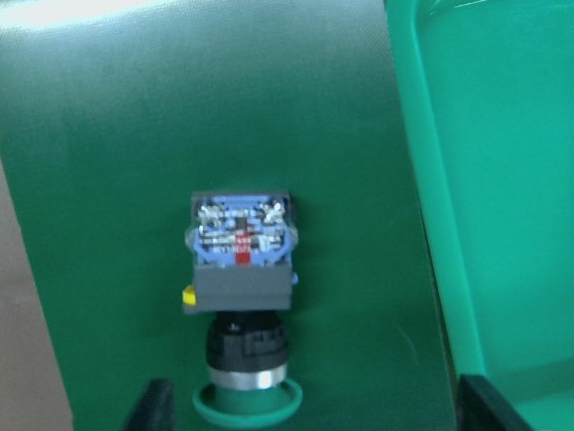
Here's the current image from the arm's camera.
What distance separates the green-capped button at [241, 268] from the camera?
It's about 15.6 cm away.
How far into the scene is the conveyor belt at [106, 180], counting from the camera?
Its depth is about 16.8 cm.
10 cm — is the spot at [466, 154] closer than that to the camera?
No
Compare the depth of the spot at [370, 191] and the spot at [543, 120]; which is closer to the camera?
The spot at [370, 191] is closer to the camera.
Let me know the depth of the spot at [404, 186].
17.5 cm, roughly.
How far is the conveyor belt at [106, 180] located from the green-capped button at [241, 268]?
I'd say 6.0 cm.
